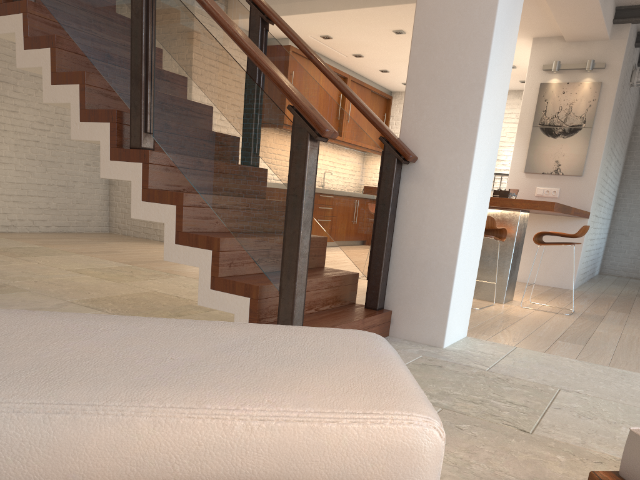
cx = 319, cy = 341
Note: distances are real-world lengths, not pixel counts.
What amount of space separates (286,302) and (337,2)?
5.12 metres

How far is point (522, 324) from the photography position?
4.10m

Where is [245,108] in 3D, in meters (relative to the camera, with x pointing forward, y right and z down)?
(2.45, -0.34, -1.05)

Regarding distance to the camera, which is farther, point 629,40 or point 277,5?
point 277,5

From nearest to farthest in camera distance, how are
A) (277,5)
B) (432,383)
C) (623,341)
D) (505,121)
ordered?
(432,383) < (623,341) < (277,5) < (505,121)

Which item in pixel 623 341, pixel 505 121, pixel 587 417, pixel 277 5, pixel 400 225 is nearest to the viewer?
pixel 587 417

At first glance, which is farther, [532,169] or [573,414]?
[532,169]

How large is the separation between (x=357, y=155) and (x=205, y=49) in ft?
3.38

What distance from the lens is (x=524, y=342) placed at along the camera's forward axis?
3.50 meters

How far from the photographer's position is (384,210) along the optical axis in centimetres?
310

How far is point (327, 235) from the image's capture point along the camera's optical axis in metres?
8.91

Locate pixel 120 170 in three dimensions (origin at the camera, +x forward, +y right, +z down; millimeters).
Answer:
(2874, -1050, -900)

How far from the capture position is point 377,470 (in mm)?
764

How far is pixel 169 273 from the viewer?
15.8 feet

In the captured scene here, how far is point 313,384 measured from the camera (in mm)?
820

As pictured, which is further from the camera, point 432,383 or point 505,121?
point 505,121

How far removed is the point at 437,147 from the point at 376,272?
75cm

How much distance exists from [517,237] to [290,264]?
3171 millimetres

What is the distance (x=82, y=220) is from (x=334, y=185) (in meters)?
5.43

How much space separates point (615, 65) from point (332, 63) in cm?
403

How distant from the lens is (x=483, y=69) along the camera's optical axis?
279cm

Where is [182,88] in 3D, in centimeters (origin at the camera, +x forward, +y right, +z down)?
(262, -66, -122)

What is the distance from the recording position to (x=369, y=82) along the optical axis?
9.36 m
